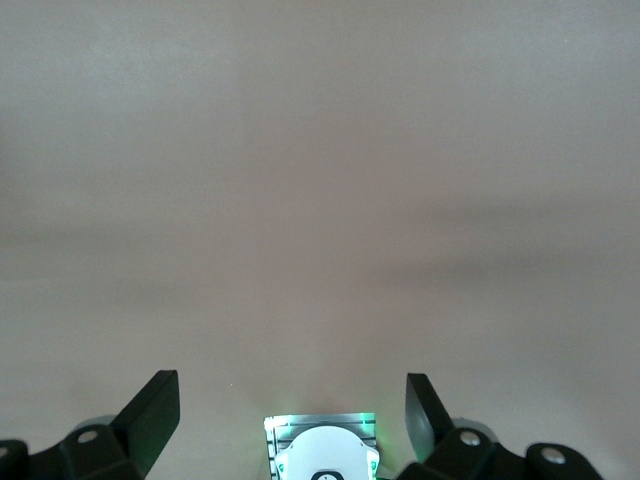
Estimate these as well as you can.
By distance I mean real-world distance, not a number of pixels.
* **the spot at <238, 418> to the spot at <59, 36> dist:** 61.9 cm.
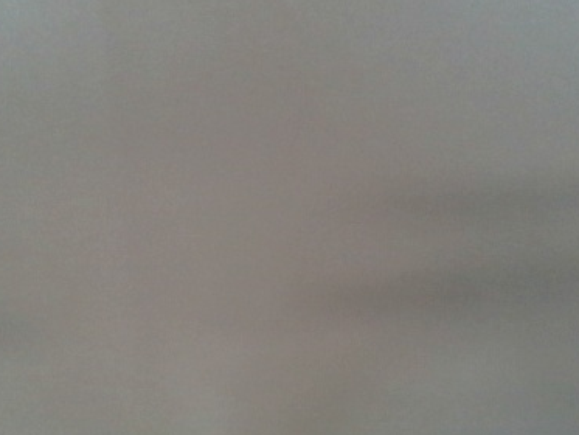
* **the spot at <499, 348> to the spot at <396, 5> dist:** 34.7 cm.
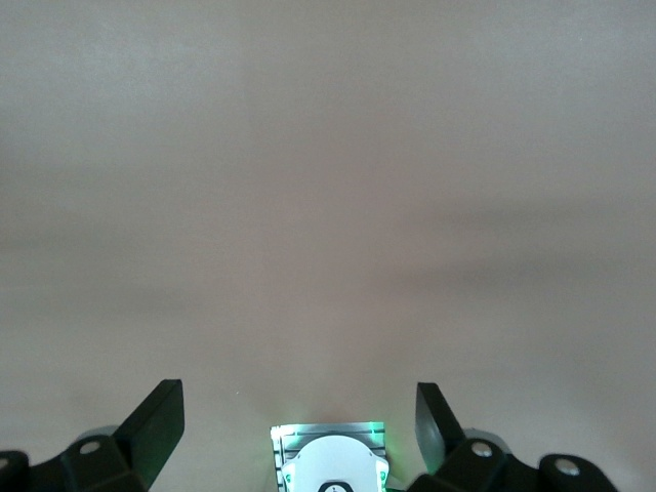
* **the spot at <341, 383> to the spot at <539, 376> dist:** 32.1 cm.
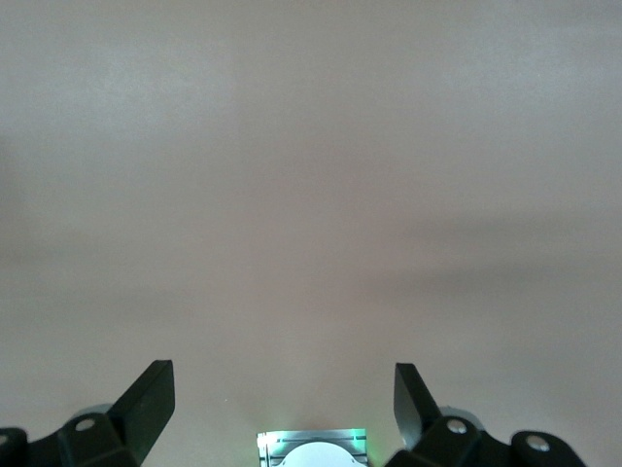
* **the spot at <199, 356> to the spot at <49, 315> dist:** 24.8 cm.
